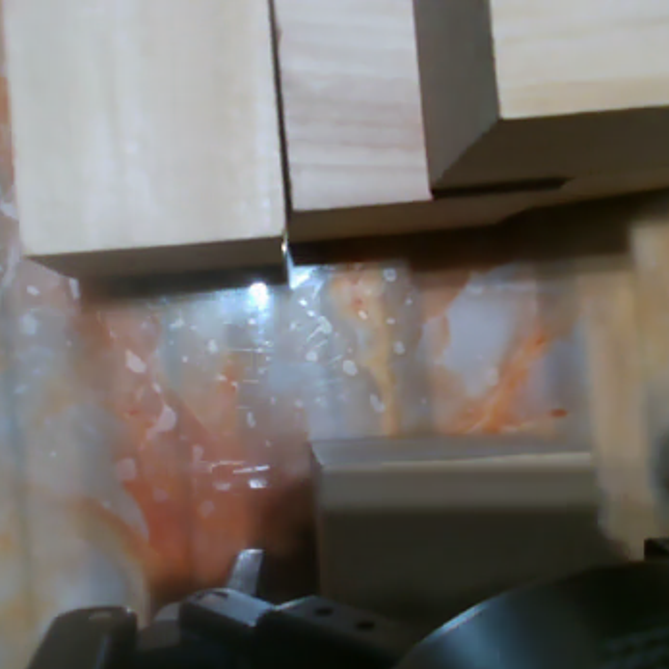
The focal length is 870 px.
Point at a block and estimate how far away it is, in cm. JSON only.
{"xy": [141, 76], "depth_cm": 19.2}
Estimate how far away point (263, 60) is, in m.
0.193
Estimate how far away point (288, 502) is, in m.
0.249
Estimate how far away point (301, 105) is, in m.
0.193
